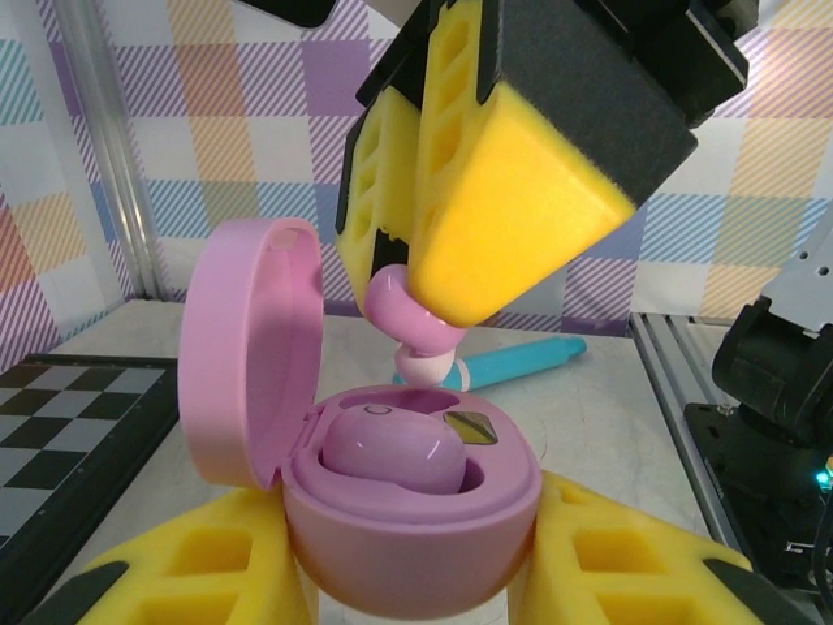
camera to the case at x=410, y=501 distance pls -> Roughly 6 centimeters.
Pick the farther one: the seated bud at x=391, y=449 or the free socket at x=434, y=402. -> The more distant is the free socket.
